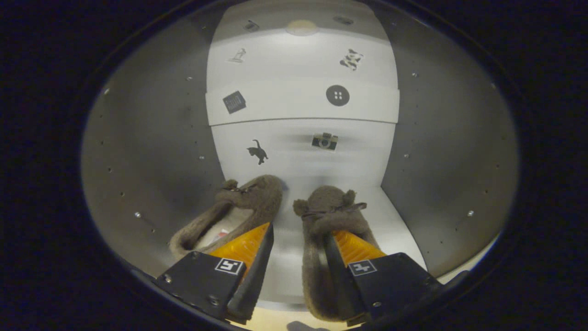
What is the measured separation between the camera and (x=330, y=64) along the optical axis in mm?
180

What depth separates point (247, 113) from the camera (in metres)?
0.228

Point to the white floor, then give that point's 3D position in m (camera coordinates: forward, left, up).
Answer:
[398, 225], at (0.211, -0.179, -0.111)

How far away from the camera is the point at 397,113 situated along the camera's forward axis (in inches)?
8.46

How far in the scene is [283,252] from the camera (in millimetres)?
175

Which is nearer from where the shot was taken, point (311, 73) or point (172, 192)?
point (172, 192)

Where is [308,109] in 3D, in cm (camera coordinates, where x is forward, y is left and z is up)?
(22.5, -1.6, 11.6)

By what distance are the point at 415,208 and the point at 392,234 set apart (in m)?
0.062

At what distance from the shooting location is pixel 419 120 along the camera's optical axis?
164 mm

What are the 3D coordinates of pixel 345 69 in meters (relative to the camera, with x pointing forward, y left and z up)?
(0.183, -0.077, 0.192)

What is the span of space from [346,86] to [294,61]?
9.7 centimetres

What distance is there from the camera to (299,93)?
0.692ft

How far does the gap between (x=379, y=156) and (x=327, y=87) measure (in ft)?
0.589

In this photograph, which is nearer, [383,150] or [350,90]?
[350,90]

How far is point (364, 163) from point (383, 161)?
0.149 ft

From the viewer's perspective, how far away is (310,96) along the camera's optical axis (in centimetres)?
21.3

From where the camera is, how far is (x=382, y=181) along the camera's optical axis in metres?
0.300

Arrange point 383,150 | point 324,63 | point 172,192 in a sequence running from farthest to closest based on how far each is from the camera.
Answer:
point 383,150 → point 324,63 → point 172,192

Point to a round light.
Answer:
(301, 27)
